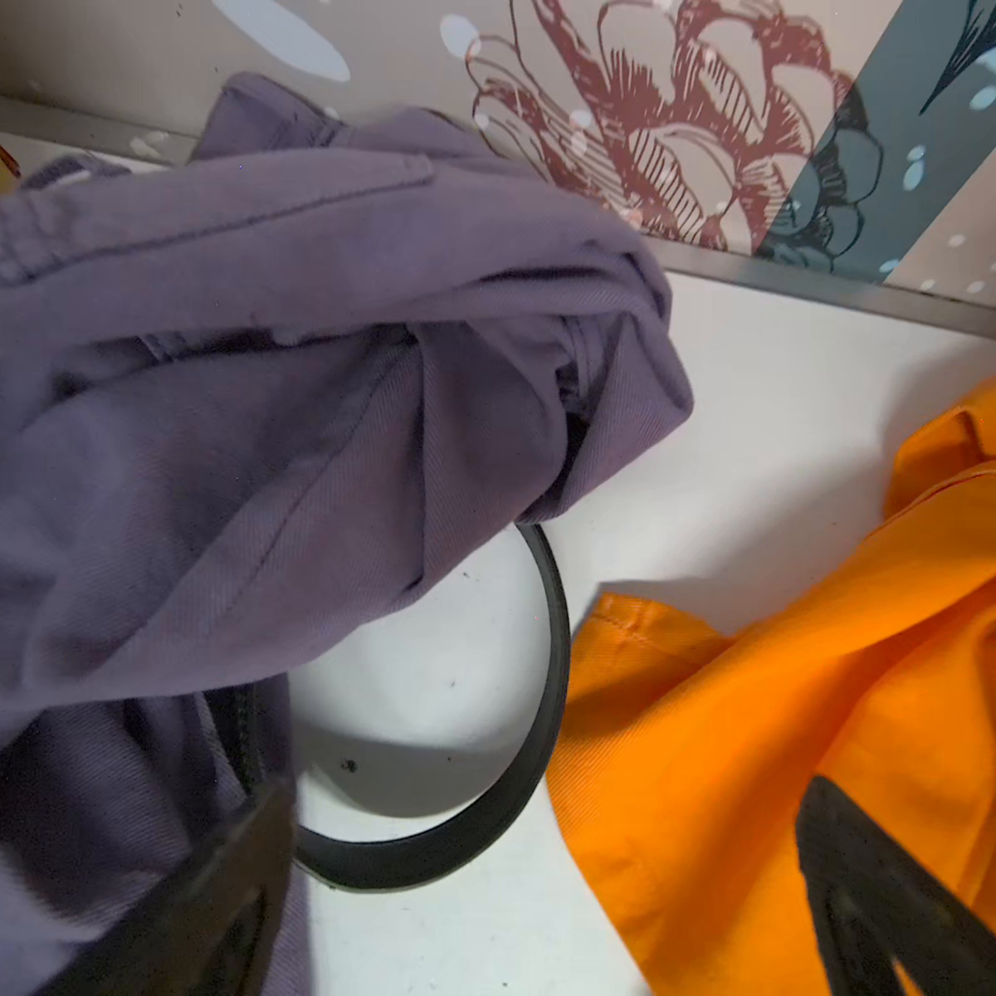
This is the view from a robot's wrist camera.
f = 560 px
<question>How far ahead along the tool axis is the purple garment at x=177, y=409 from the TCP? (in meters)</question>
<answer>0.086</answer>
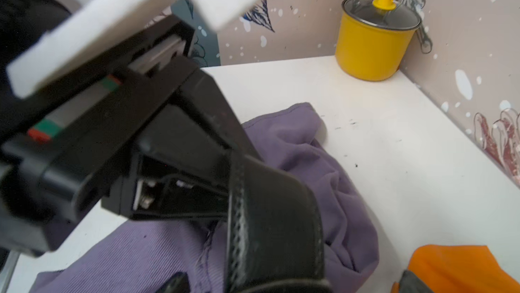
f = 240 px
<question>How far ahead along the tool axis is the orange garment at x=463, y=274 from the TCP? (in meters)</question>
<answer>0.129</answer>
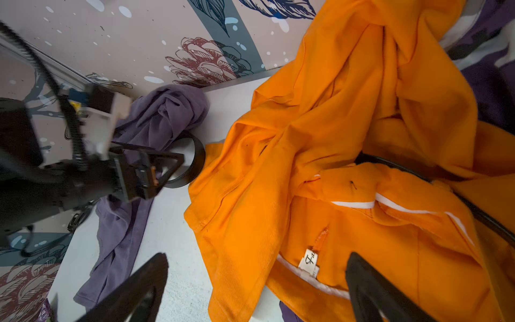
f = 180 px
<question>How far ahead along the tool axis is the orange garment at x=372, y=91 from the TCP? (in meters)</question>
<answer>0.161</answer>
